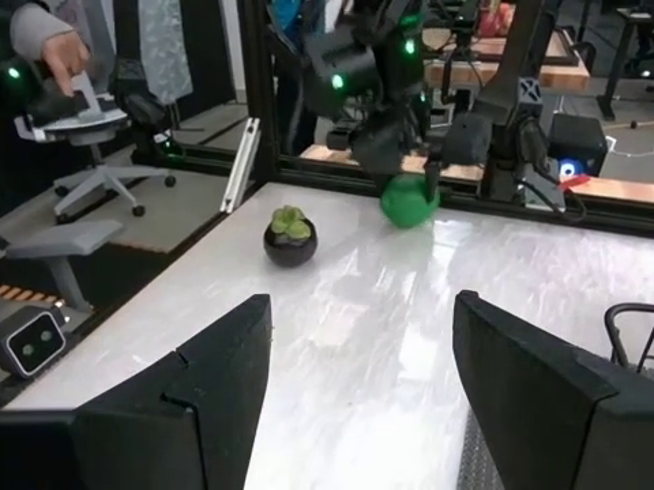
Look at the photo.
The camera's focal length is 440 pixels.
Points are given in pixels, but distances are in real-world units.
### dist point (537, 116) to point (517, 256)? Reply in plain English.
It's about 7.0 in.

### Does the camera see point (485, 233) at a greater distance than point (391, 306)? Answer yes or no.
Yes.

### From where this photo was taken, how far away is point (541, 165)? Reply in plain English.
23.4 in from the camera.

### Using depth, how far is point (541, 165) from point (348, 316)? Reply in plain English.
Somewhere around 13.8 in.

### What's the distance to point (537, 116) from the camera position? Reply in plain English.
Around 21.4 in.

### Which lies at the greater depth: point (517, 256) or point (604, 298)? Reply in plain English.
The more distant is point (517, 256).

